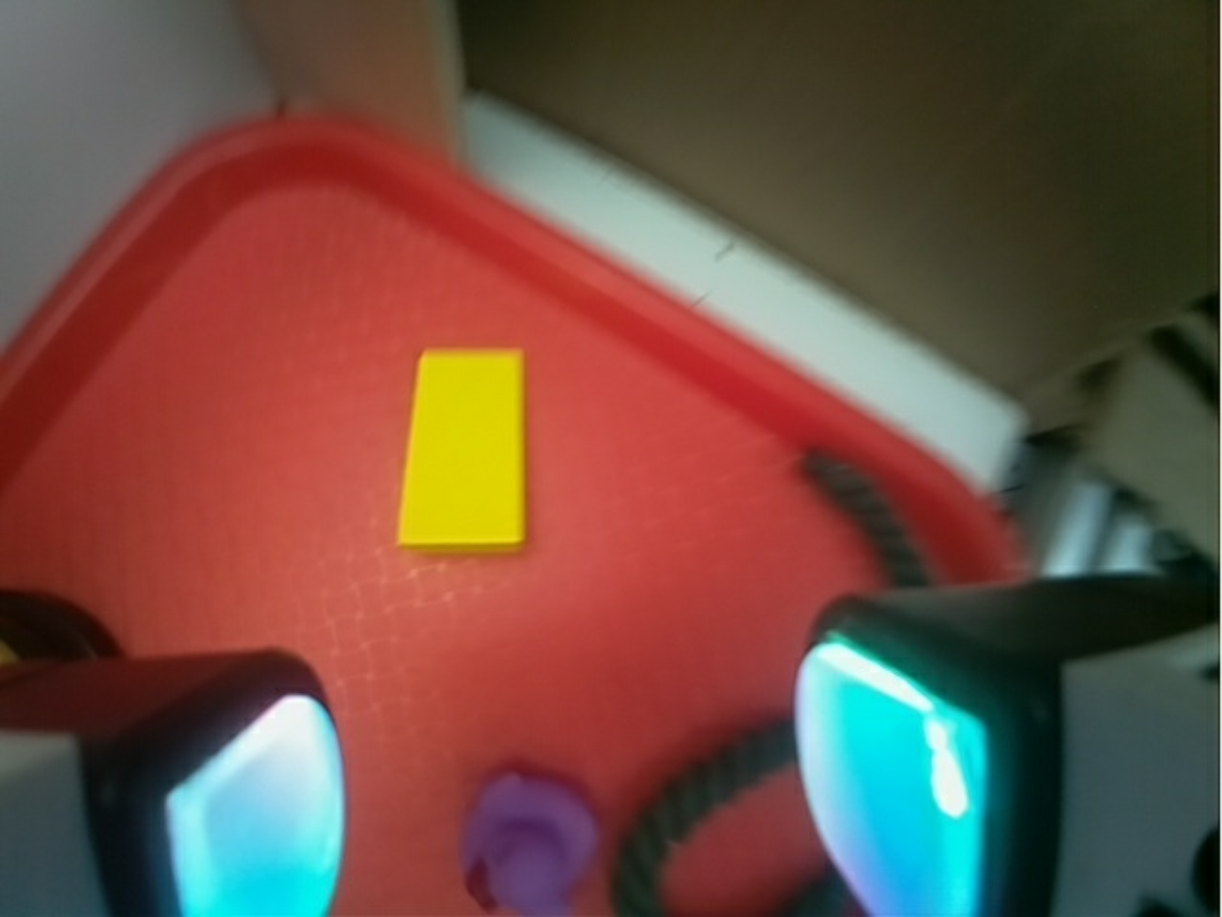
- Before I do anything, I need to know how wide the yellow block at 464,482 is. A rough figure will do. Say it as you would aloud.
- thirty-one millimetres
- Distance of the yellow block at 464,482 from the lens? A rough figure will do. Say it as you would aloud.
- one hundred sixty-seven millimetres
